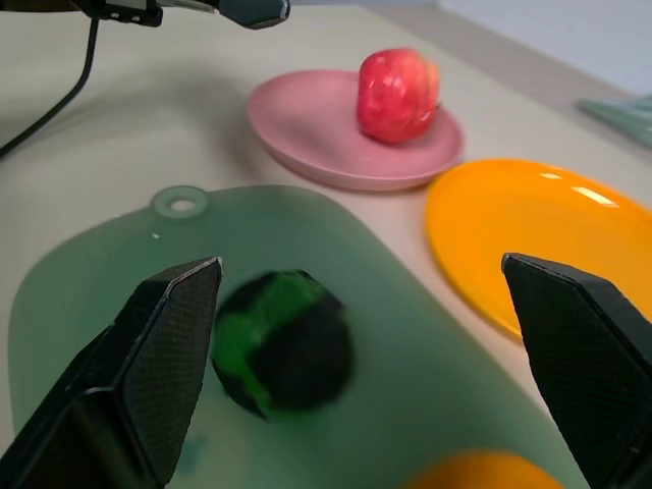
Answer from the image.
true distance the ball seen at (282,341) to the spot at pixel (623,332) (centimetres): 12.0
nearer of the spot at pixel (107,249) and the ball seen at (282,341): ball seen at (282,341)
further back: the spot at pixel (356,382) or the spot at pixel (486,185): spot at pixel (486,185)
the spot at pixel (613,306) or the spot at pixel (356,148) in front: spot at pixel (613,306)
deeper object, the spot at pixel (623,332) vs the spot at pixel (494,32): spot at pixel (494,32)
